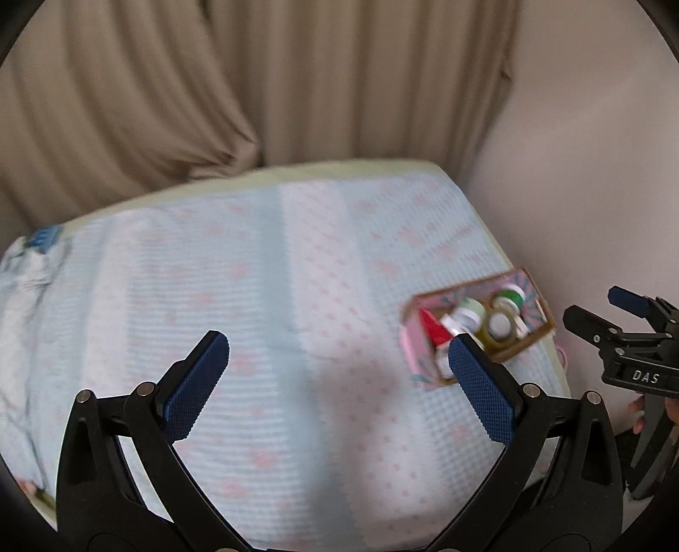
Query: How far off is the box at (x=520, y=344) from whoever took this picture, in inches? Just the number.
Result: 16.7
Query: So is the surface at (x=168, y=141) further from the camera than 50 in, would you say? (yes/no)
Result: No
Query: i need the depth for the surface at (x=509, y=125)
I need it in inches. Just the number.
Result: 26.5
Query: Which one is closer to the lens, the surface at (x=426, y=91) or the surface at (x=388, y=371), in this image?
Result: surface at (x=388, y=371)
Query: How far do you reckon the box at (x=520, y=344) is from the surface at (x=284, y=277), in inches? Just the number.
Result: 20.8
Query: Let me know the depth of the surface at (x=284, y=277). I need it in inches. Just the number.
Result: 22.5
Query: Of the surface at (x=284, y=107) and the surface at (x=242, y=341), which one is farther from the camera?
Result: surface at (x=284, y=107)
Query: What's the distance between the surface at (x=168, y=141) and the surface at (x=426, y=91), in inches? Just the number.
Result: 34.7
